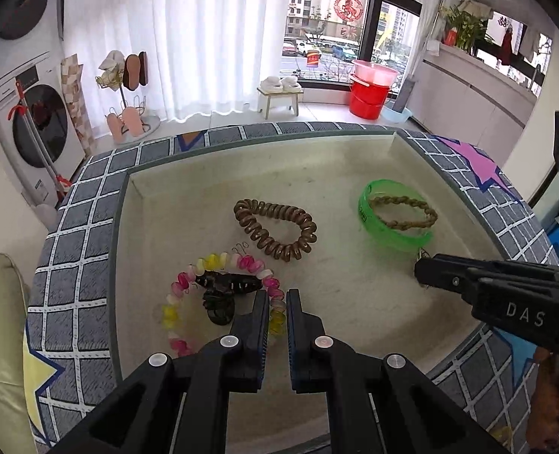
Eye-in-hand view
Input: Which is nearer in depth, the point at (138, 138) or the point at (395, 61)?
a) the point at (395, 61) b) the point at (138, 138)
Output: b)
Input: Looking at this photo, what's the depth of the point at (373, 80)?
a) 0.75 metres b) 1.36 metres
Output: b)
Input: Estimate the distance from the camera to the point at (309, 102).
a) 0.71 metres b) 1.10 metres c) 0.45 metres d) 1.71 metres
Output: d)
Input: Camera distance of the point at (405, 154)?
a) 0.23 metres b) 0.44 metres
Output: a)
